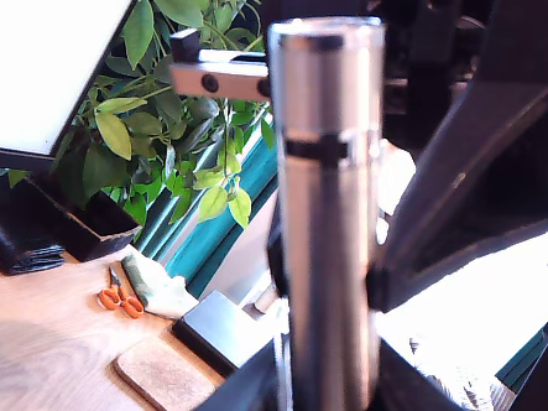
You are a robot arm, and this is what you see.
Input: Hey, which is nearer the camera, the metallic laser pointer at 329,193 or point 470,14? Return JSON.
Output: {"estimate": "metallic laser pointer at 329,193"}
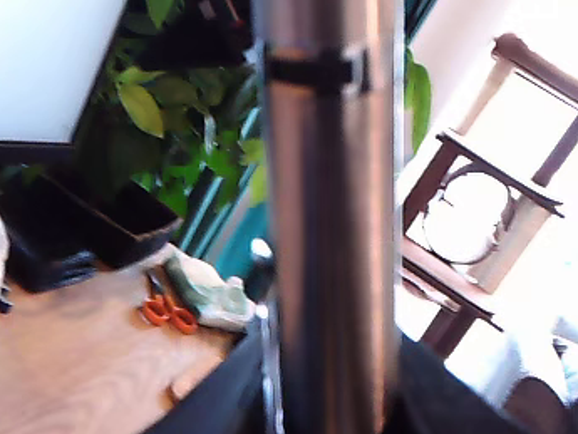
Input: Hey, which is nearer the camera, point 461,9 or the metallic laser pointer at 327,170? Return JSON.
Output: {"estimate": "metallic laser pointer at 327,170"}
